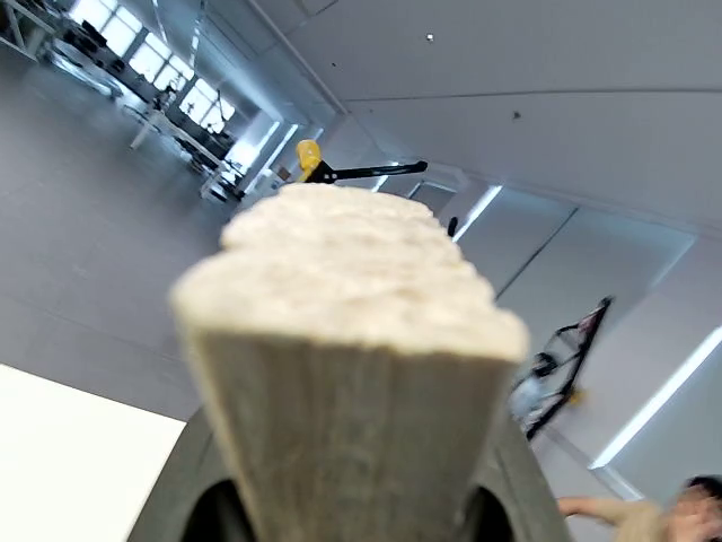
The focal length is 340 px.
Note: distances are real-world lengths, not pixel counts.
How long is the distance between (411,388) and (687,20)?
7.290 feet

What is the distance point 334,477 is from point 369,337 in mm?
22

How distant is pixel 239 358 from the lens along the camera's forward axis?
0.04m

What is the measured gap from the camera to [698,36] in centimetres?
138.0

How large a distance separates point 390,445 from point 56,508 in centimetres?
39.1

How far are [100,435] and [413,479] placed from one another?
1.480ft

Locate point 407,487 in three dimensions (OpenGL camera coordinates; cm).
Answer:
(0.7, -2.7, -4.9)

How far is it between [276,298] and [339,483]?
0.090 ft

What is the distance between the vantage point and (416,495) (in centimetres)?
4.9

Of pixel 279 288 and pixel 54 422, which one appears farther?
pixel 54 422

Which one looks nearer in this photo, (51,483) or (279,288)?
(279,288)

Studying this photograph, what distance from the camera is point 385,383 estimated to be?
0.139 ft

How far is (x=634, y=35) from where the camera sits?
1585mm

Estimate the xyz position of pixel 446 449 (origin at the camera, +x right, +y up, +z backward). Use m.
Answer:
(0.011, -0.021, -0.047)

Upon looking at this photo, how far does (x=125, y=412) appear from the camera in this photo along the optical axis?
414mm

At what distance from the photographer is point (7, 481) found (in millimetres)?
274

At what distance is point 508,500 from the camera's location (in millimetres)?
52

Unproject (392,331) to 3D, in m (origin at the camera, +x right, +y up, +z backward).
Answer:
(0.004, -0.005, -0.042)

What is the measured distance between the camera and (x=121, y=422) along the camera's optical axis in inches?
15.72
